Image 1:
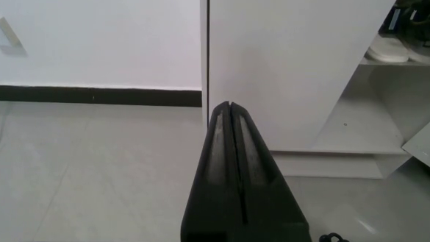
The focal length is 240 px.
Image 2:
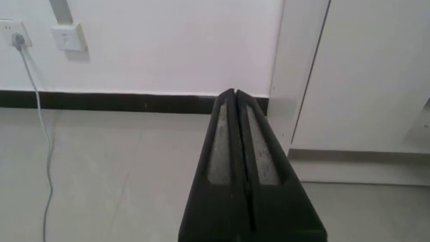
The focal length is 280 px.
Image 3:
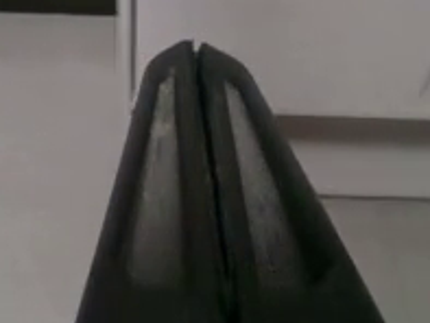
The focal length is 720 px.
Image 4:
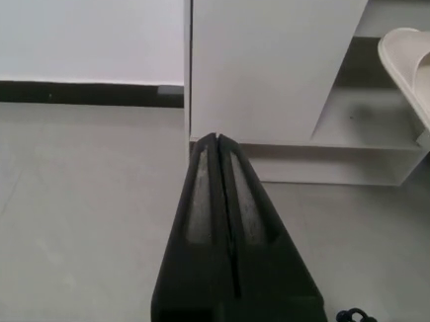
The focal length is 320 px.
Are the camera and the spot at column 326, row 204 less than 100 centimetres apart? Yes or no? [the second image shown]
yes

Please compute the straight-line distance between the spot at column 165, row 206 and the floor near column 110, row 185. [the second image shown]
roughly 15.3 centimetres

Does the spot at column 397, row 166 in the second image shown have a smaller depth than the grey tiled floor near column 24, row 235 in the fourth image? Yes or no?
no

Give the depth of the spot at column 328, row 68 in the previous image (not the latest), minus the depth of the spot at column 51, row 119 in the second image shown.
-28.1 centimetres

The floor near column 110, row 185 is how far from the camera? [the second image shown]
roughly 68.6 centimetres

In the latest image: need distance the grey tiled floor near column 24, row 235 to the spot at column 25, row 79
roughly 40.2 centimetres

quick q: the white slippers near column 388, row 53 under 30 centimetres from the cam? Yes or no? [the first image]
no

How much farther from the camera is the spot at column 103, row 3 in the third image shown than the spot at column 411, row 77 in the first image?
25.4 centimetres

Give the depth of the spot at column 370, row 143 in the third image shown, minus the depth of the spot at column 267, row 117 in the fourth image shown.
13.8 centimetres

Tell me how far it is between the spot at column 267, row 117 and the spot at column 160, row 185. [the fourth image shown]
roughly 27.9 centimetres

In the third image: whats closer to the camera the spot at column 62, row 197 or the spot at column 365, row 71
the spot at column 365, row 71

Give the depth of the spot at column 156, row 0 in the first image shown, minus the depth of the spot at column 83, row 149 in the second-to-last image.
-16.3 centimetres

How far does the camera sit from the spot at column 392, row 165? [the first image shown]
roughly 60.4 centimetres

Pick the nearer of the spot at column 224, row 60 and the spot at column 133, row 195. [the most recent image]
the spot at column 224, row 60

